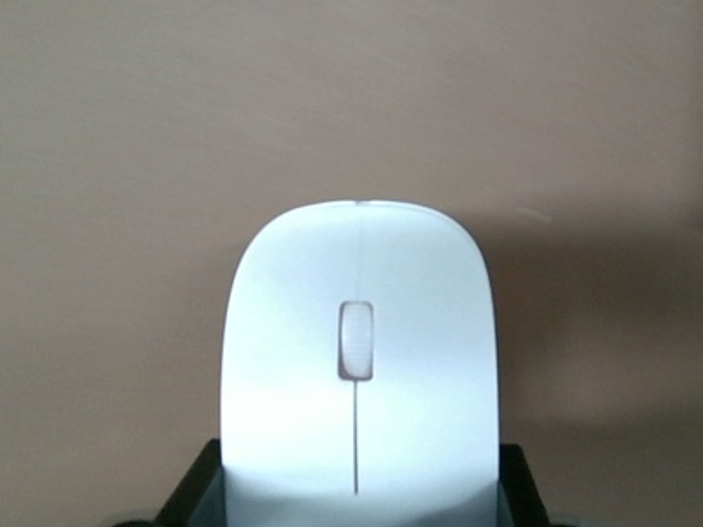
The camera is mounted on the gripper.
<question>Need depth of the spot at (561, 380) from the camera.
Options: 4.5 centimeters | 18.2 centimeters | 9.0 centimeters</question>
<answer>18.2 centimeters</answer>
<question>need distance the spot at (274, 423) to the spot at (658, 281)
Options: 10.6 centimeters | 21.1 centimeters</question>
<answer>10.6 centimeters</answer>
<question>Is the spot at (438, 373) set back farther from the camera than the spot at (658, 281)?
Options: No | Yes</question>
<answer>No</answer>
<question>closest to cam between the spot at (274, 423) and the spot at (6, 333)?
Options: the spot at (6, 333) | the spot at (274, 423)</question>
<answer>the spot at (274, 423)</answer>
